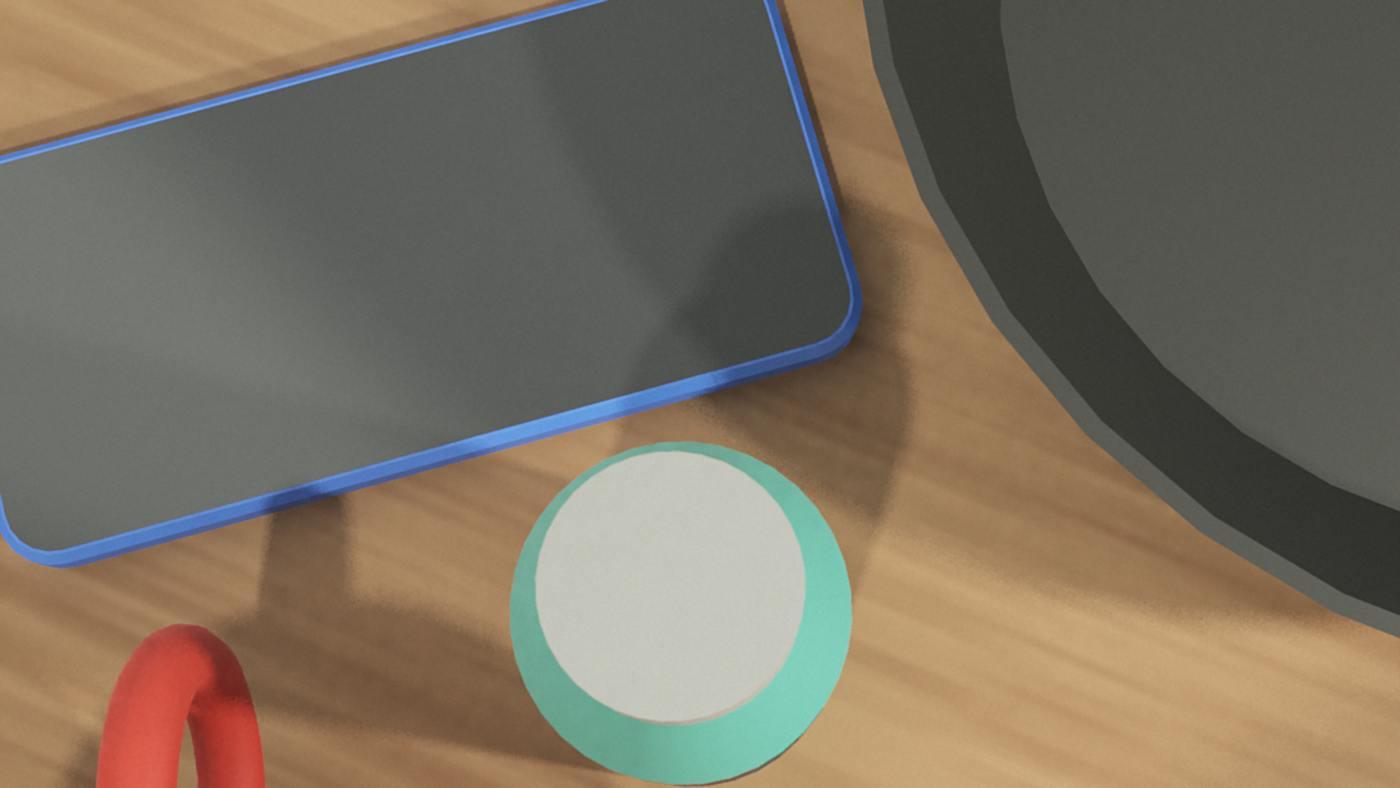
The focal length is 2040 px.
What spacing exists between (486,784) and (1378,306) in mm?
164

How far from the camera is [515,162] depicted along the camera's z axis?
1.102ft

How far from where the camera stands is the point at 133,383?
0.330 meters

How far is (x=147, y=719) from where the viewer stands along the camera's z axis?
0.258 meters

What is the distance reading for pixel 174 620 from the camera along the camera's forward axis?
13.03 inches

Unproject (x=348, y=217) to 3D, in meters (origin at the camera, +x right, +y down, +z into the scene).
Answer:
(-0.058, -0.029, 0.335)

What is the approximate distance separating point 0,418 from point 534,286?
8.9 centimetres

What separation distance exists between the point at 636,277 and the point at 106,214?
0.088m

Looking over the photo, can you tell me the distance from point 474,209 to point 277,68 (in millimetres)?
46

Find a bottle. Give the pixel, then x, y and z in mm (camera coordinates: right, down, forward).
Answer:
(681, 613), at (-2, 24, 225)

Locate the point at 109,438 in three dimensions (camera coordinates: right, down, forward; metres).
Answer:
(-0.095, 0.007, 0.329)

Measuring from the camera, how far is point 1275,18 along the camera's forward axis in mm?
342

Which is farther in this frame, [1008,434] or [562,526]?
[1008,434]

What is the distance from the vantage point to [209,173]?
33.7 centimetres

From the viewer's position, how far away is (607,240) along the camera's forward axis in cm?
33.3

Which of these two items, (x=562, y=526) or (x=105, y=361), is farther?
(x=105, y=361)

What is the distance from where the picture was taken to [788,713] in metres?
0.248
